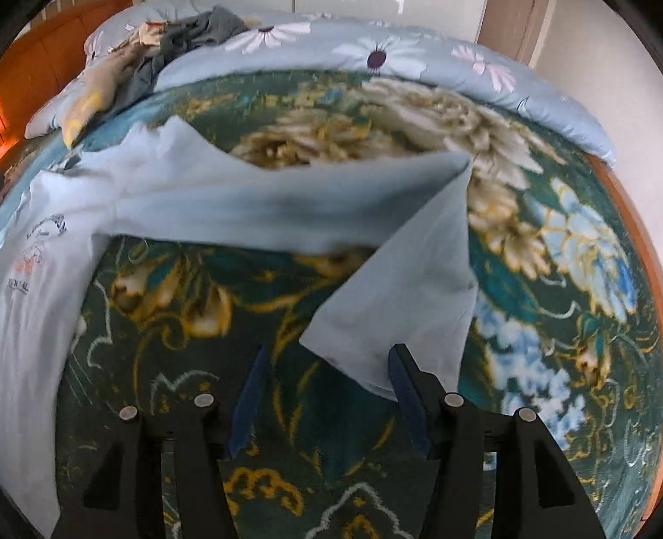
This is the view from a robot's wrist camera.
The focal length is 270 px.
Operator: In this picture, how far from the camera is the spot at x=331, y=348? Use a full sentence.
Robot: The range from the camera to the spot at x=331, y=348 is 5.0 inches.
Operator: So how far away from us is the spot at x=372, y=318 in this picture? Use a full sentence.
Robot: In this image, the depth of the spot at x=372, y=318 is roughly 5.1 inches.
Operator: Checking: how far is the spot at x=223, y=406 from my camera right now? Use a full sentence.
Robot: Looking through the camera, the spot at x=223, y=406 is about 2.7 inches away.
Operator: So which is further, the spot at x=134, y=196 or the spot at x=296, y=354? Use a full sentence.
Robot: Depth comparison of the spot at x=134, y=196 and the spot at x=296, y=354: the farther is the spot at x=134, y=196.
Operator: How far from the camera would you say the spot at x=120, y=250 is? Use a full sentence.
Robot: The depth at the spot at x=120, y=250 is 6.3 inches.
